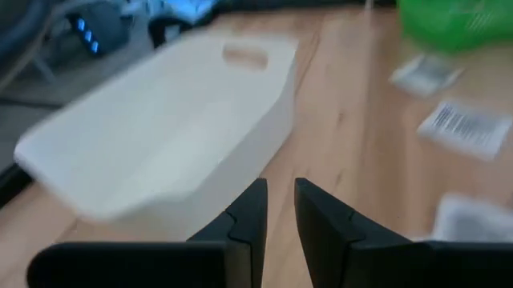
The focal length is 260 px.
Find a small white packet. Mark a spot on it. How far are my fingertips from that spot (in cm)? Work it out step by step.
Where the fingertips would meet: pixel (282, 191), depth ≈ 11.0 cm
Small white packet: pixel (426, 75), depth ≈ 29.3 cm
Forward = object depth − fingertip depth = 29.3 − 11.0 = 18.3 cm
Right of the fingertips ≈ 18.2 cm
Down from the fingertips ≈ -10.0 cm
Total distance = √(forward² + right² + down²) = √(18.3² + 18.2² + (-10.0)²) = 27.7 cm
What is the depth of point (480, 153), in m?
0.21
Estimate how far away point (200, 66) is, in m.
0.30
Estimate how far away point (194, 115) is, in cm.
31.2
